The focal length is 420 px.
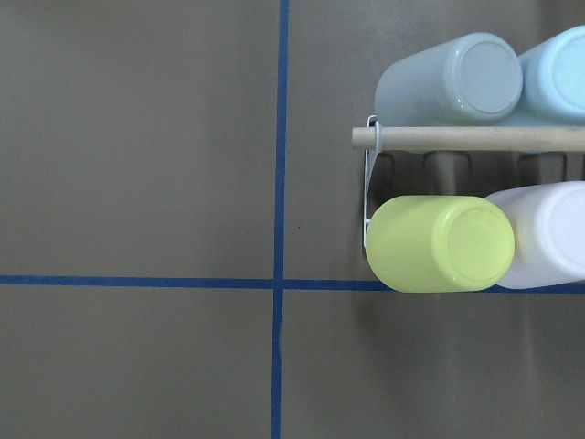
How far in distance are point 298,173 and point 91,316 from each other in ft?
0.88

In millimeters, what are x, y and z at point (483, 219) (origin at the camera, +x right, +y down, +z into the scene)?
(113, 1, 253)

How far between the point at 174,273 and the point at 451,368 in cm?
28.7

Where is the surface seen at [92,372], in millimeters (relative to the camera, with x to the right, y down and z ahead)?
(-211, 163, 444)

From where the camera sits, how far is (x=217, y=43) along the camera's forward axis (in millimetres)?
458

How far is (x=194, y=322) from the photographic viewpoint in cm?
43.3

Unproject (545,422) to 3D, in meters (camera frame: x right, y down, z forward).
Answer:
(0.226, 0.183, 0.377)

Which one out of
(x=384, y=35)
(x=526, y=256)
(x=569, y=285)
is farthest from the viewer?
(x=384, y=35)

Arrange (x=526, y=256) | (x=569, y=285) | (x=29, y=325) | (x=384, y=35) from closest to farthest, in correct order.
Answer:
(x=526, y=256) < (x=569, y=285) < (x=384, y=35) < (x=29, y=325)

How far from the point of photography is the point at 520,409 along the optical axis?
381mm

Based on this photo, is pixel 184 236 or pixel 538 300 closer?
pixel 538 300

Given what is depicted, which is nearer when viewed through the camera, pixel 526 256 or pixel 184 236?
pixel 526 256

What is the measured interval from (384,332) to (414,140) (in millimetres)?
222

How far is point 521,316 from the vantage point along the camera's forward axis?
1.274 feet

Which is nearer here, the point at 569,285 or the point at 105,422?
the point at 569,285

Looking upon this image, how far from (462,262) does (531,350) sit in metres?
0.20

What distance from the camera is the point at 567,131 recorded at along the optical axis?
0.767 feet

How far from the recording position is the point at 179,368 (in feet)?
1.41

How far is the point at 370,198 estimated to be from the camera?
0.42 m

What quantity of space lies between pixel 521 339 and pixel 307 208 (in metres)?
0.23

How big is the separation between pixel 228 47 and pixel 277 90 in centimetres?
7.5

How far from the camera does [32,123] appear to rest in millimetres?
483

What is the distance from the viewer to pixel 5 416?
0.46 m
